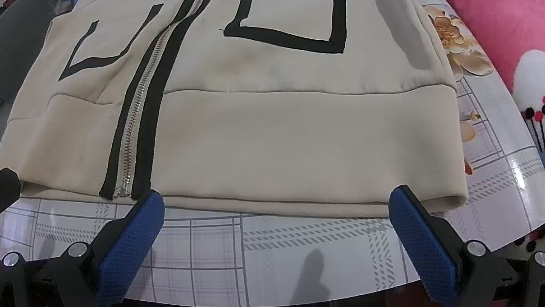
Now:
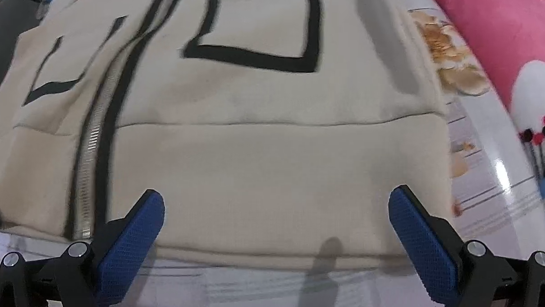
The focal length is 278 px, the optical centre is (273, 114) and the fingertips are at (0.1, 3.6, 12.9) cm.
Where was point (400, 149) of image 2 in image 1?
[417, 114]
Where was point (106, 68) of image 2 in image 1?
[148, 46]
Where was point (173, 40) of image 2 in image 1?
[211, 24]
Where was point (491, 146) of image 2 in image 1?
[495, 117]
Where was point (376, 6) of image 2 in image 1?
[393, 0]
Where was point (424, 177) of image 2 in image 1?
[438, 136]
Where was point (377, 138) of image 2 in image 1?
[397, 106]
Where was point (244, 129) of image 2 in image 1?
[282, 96]
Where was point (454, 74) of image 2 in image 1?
[461, 58]
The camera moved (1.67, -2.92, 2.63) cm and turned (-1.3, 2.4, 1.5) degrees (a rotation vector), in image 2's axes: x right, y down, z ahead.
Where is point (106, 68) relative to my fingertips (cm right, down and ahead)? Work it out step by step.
Same point in image 1: (148, 46)
Lens distortion: large, but it mostly cancels out here
Corrected for the turn = (148, 46) rotated by (1.3, -2.4, -1.5) degrees = (131, 41)
Disparity in y = 41 − 68 = -27 px
Pixels from centre = 41 − 114 = -73 px
Depth = (focal length × move down − pixels from centre × move ahead) / disparity = (278 × (-2.92) − (-73) × 2.63) / (-27) = (-811.76 − (-191.99)) / (-27) = -619.77 / (-27) = 23.0 cm
Right of the camera ≈ -16.1 cm
Down from the camera ≈ -4.4 cm
Offset = (right, down, depth) − fingertips = (-16.1, -4.4, 23.0) − (0.1, 3.6, 12.9) = (-16.2, -8.0, 10.1) cm
Between the fingers? no
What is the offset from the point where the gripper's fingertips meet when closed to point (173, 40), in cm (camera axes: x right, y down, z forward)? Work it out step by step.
Same point in image 1: (211, 24)
Lens distortion: too large to triangulate
Estimated depth ≈ 23.6 cm
Right of the camera ≈ -9.1 cm
Down from the camera ≈ -6.7 cm
Offset = (right, down, depth) − fingertips = (-9.1, -6.7, 23.6) − (0.1, 3.6, 12.9) = (-9.2, -10.3, 10.7) cm
Between the fingers? no
